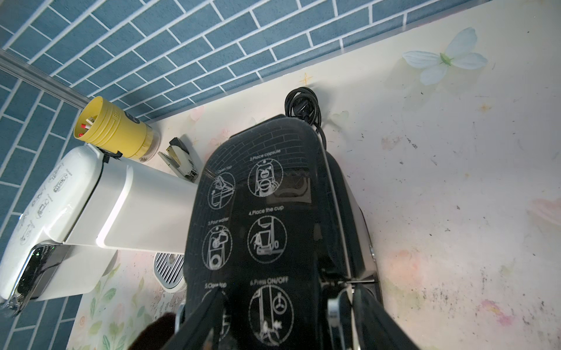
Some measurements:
Carrying the black coffee machine at x=281, y=271 to the drip tray at x=168, y=263 means a horizontal move to the left in the frame.
In terms of distance from the viewer, the drip tray at x=168, y=263 is, compared with the black coffee machine at x=281, y=271, farther.
Gripper direction (vertical, image) to get closer to the black coffee machine at x=281, y=271: up.
